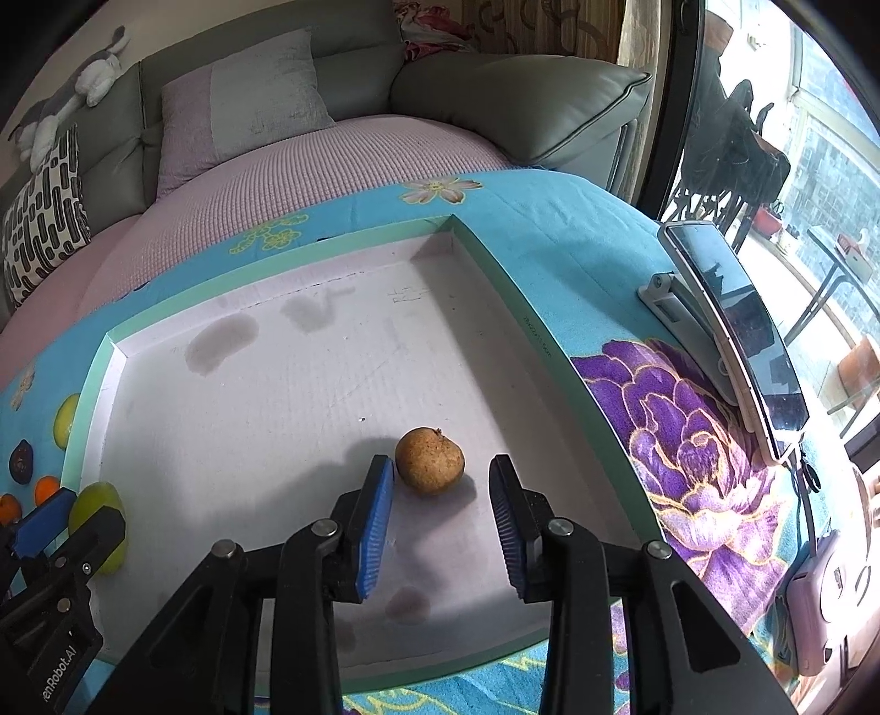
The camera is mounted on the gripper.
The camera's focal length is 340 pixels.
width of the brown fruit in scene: 2.7 centimetres
